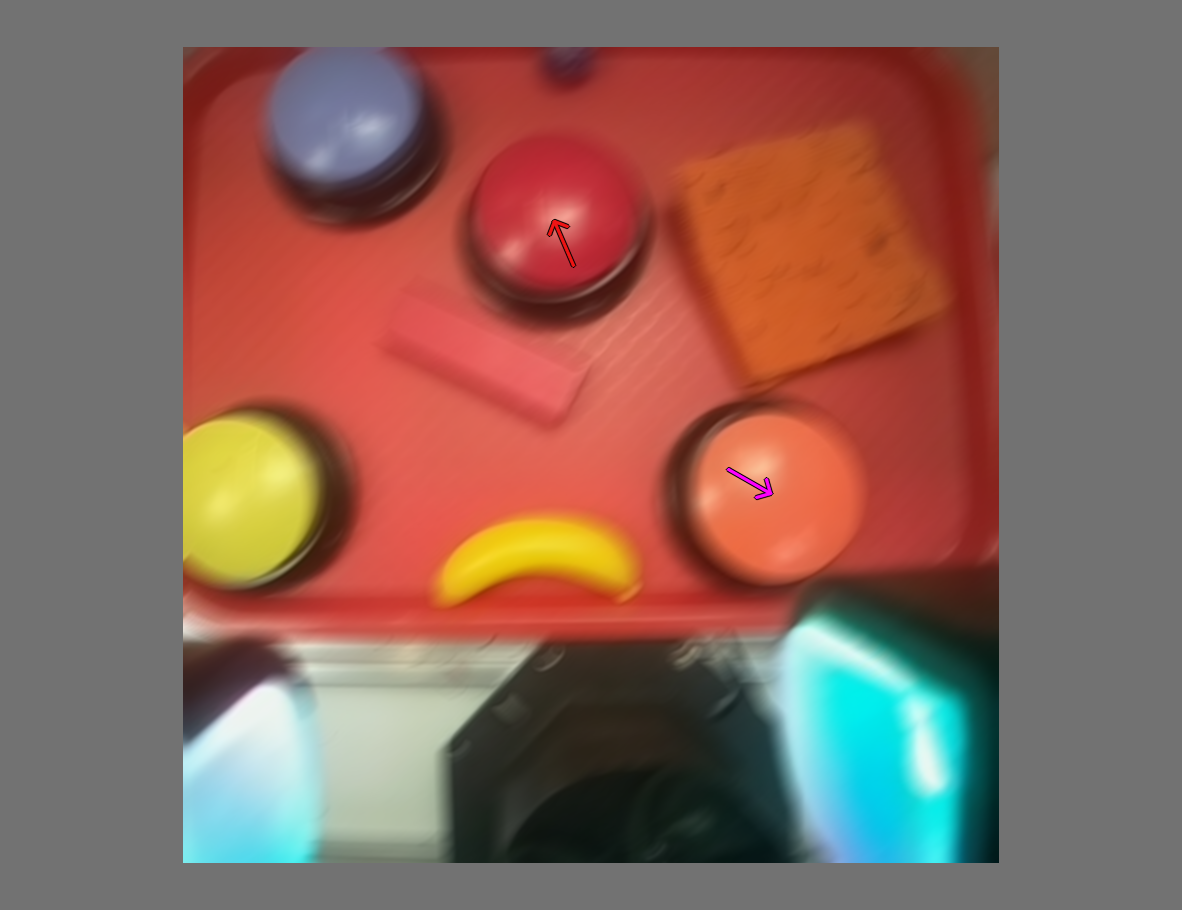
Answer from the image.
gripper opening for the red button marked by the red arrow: 7.4 centimeters
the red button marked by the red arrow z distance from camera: 27.0 centimeters
